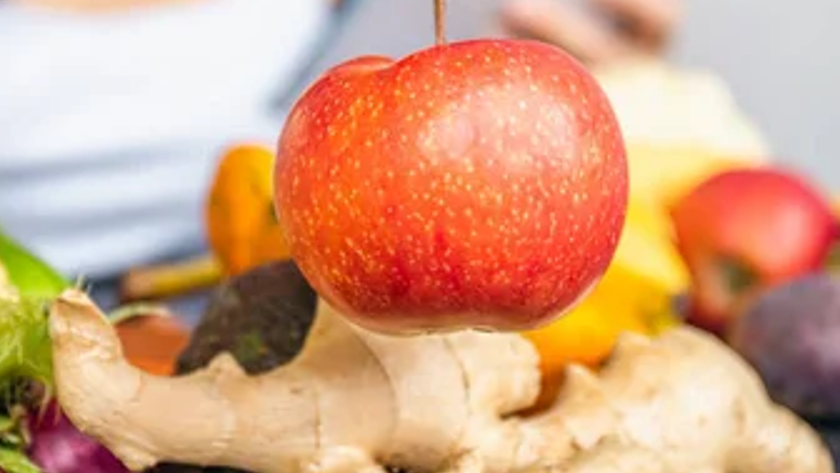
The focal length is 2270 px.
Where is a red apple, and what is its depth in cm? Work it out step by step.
Pixel: (453, 186)
Opposite edges: (276, 201), (626, 173)
Size in pixels = sqrt((626 - 276)^2 + (201 - 173)^2) = 351 px
Actual size: about 7.3 cm
Depth = focal length * actual size / size in pixels = 2270 * 7.3 / 351 = 47.2 cm
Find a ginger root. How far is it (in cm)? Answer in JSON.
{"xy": [463, 449], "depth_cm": 52.2}
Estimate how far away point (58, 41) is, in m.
1.019
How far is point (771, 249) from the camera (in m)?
0.801
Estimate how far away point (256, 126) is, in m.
1.125
